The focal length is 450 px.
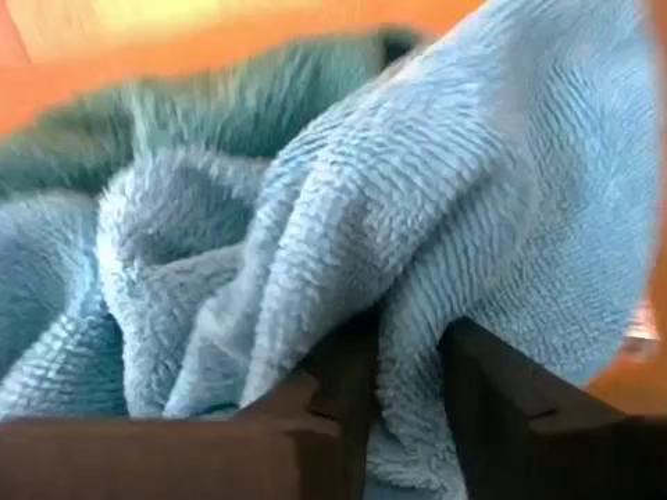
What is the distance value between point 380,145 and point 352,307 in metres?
0.032

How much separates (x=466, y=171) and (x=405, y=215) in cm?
1.5

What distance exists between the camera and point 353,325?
0.092 metres

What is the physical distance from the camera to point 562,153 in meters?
0.101

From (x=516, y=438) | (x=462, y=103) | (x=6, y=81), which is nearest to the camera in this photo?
(x=516, y=438)

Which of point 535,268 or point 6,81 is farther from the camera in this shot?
point 6,81

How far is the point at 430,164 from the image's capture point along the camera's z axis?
0.083 metres

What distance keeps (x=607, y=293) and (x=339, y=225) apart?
73mm

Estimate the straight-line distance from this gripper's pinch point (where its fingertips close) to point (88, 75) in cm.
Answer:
12.4

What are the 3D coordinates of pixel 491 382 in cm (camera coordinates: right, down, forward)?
(2.5, 2.1, 6.8)

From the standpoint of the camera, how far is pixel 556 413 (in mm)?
59

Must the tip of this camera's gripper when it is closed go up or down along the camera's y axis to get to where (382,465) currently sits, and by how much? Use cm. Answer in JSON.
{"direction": "down", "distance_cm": 2.6}

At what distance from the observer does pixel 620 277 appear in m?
0.107

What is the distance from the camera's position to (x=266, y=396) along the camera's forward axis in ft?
0.214

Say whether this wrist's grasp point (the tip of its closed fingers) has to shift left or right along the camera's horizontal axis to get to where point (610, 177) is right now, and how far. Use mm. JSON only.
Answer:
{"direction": "right", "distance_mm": 49}

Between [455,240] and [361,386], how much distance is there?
3.7 centimetres

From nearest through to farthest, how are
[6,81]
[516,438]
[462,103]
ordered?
[516,438]
[462,103]
[6,81]

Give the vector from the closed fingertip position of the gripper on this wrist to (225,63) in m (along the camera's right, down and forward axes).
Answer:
(-0.054, -0.081, 0.041)

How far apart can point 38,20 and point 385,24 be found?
0.343 feet

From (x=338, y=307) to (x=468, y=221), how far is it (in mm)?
31

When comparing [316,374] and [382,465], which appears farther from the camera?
[382,465]

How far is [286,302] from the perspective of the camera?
0.083 metres

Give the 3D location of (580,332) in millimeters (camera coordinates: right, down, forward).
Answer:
(60, 20, 105)

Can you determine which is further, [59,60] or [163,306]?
[59,60]

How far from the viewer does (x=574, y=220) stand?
4.08 inches

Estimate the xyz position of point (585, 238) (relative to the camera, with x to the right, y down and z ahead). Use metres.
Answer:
(0.061, -0.003, 0.105)

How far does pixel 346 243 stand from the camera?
84 mm
